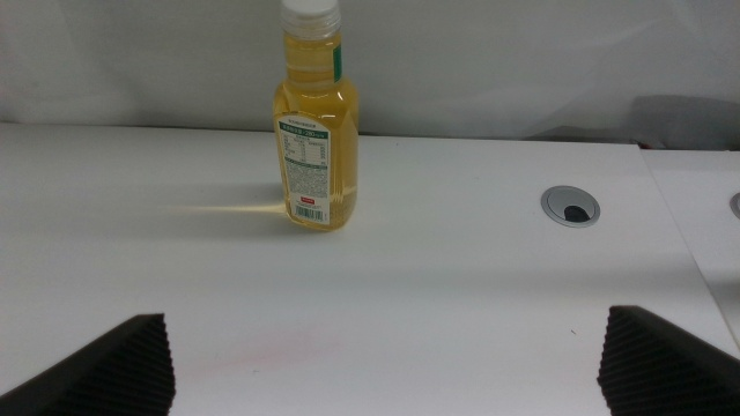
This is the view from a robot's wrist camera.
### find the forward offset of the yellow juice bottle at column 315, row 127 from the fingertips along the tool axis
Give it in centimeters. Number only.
28.5

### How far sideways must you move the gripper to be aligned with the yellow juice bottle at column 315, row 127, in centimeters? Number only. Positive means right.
-4.7

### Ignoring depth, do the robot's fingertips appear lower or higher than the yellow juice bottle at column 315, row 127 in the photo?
lower

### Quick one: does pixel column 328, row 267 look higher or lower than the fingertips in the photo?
higher

